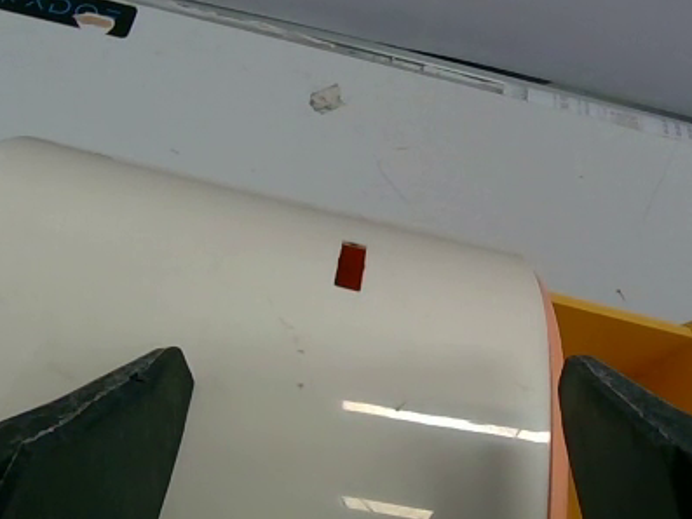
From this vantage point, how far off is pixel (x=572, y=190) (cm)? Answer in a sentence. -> That's 53.7 centimeters.
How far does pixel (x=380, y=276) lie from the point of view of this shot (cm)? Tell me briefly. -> Somewhere near 18.3 centimeters.
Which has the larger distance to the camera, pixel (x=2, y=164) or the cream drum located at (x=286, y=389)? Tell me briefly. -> pixel (x=2, y=164)
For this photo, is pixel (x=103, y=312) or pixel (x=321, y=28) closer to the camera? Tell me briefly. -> Should be pixel (x=103, y=312).
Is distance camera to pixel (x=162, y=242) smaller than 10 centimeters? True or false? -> False.
